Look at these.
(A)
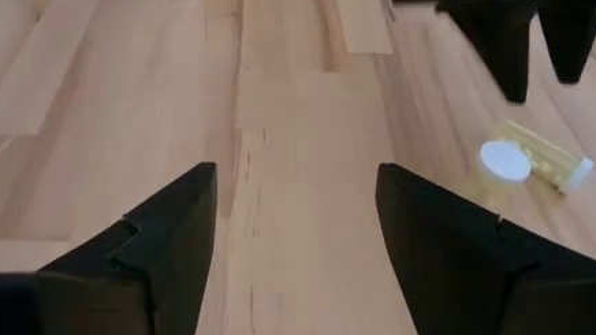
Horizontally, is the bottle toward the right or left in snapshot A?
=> right
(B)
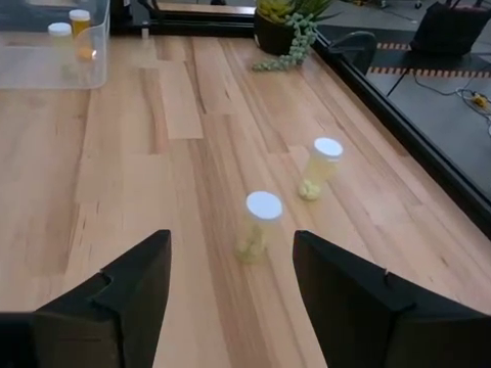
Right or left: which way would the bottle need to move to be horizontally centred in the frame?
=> left
